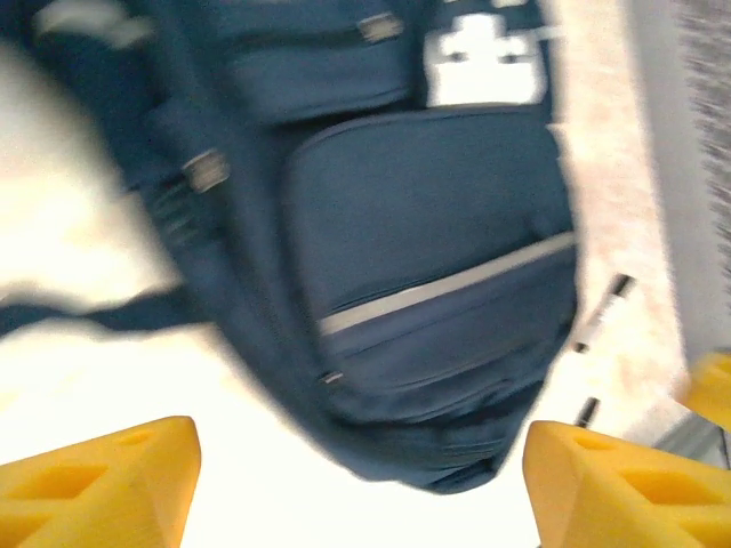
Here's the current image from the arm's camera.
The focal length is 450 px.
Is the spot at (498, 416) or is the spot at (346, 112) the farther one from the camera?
Looks like the spot at (498, 416).

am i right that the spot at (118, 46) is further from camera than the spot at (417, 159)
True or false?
False

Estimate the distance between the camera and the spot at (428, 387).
27.7 centimetres, roughly.

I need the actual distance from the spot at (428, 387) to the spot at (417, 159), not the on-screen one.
It comes to 14.0 centimetres.

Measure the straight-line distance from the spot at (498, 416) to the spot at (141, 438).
That's roughly 27.4 centimetres.

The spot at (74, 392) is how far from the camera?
Approximately 23.1 centimetres.

